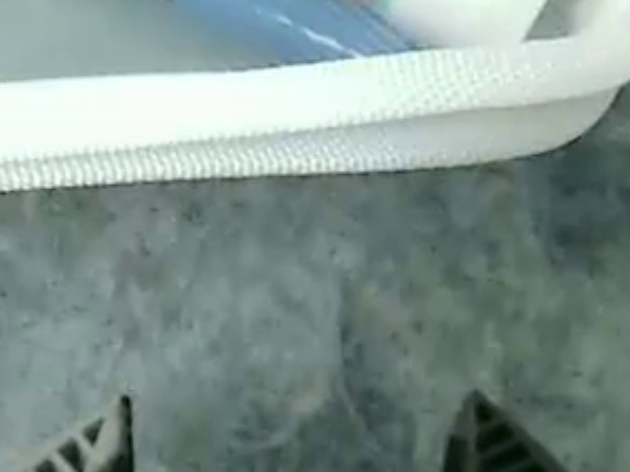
Looking at this photo, what's the depth of pixel (303,331)? Roughly is fine.
Answer:
around 16 cm
What's the z-distance of pixel (309,362) from the camera? Roughly is fine.
Answer:
around 16 cm
What distance is pixel (58,3) from the camera at? Roughly is fine.
Answer:
around 17 cm
